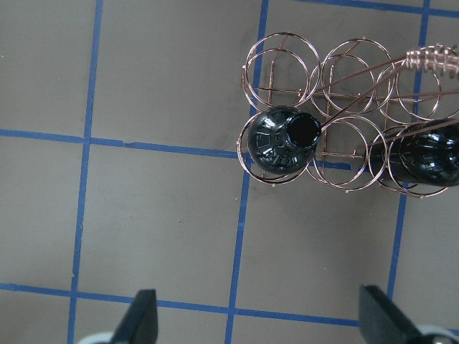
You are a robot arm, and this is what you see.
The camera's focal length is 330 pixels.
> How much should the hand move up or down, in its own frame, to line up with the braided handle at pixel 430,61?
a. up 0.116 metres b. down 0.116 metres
a.
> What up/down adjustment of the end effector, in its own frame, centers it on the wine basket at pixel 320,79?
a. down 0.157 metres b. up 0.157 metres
b.
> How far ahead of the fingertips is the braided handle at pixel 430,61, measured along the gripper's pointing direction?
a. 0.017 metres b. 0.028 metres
b.
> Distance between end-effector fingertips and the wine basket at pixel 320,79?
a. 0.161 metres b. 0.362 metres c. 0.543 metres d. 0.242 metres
b.
